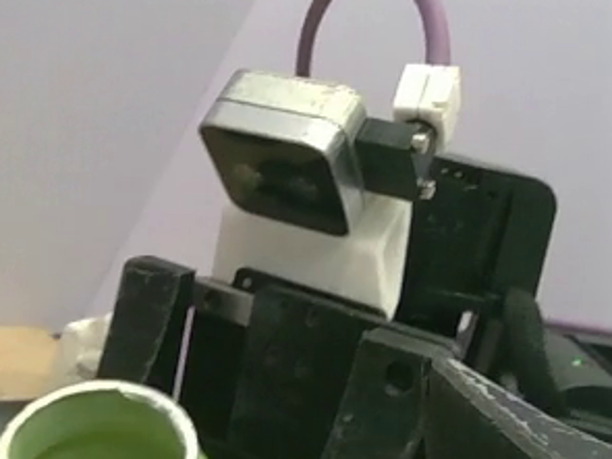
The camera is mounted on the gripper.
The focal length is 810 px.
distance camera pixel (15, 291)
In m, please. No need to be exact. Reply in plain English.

From where the picture was taken, pixel (15, 291) is about 0.91 m away.

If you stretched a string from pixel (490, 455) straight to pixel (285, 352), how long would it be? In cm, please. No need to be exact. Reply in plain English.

Measured point to point, pixel (490, 455) and pixel (285, 352) are 12 cm apart.

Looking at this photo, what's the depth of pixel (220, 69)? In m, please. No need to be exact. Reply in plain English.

Seen from the camera, pixel (220, 69) lies at a depth of 0.98 m.

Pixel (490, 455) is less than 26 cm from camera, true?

yes

